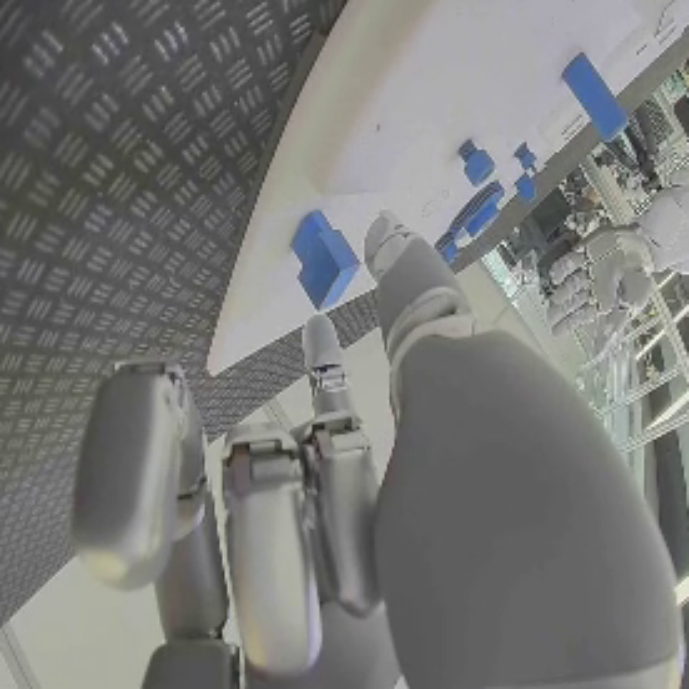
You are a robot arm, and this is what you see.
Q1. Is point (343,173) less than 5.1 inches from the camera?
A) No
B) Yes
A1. B

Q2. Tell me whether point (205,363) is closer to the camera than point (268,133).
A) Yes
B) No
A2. B

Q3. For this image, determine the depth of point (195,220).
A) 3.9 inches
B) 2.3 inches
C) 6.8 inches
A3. A

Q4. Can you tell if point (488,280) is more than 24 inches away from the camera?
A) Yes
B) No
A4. A

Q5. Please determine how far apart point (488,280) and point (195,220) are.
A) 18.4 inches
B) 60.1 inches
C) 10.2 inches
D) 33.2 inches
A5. B

